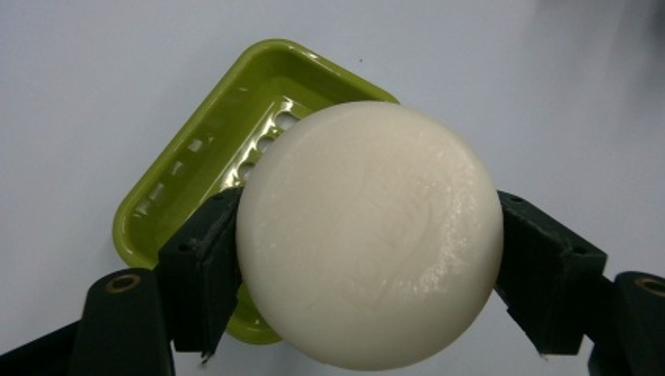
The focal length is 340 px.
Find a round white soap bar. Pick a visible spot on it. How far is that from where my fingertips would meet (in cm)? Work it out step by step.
Where the fingertips would meet: pixel (361, 210), depth ≈ 11.4 cm
Round white soap bar: pixel (370, 238), depth ≈ 7.3 cm
Forward = object depth - fingertip depth = 7.3 - 11.4 = -4.1 cm
Right of the fingertips ≈ -0.1 cm
Down from the fingertips ≈ 0.3 cm
Distance = √(forward² + right² + down²) = √((-4.1)² + (-0.1)² + 0.3²) = 4.1 cm
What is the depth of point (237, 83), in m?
0.171
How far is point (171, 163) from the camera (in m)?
0.155
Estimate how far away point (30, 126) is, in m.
0.192
